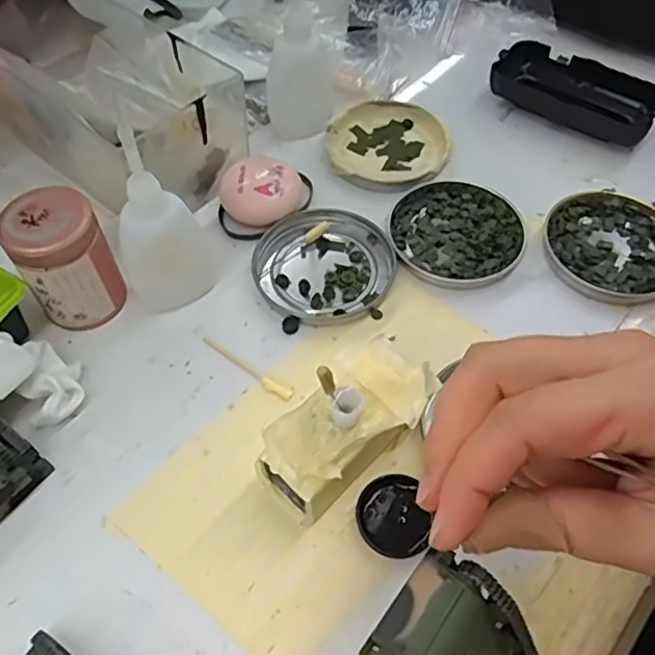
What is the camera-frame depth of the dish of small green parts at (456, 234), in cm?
37.2
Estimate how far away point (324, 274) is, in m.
0.357
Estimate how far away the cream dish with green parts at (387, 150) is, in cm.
41.5
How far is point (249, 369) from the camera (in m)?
0.323
